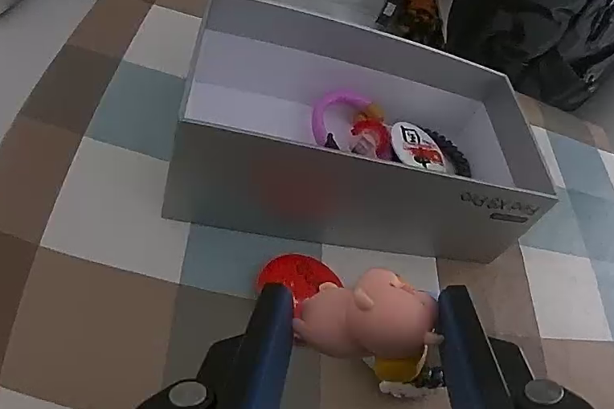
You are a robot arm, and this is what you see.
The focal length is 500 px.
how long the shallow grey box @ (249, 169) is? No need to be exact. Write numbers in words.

twenty centimetres

